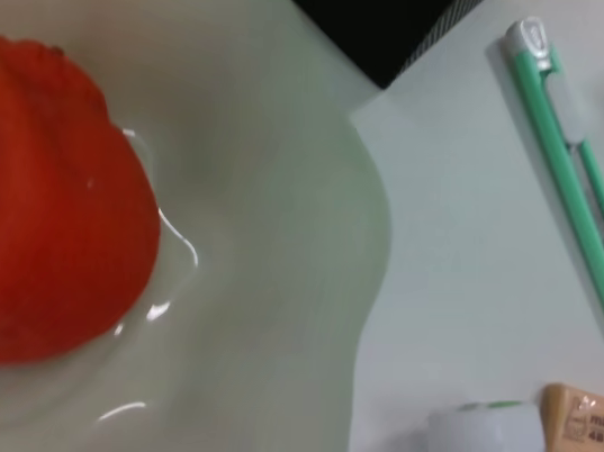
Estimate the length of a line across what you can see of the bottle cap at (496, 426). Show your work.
Physical size ≈ 3.3 cm
Edges: (426, 426), (541, 426)
Size in pixels = 541 − 426 = 115 px
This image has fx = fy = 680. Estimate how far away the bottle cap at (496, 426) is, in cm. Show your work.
Depth = focal length × physical size / size in pixels = 680 × 3.3 / 115 = 19.5 cm
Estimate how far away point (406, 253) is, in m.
0.241
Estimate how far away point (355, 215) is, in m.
0.217
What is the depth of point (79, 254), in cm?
16.9
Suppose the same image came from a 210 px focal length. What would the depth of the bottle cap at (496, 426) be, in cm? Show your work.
Depth = focal length × physical size / size in pixels = 210 × 3.3 / 115 = 6.0 cm
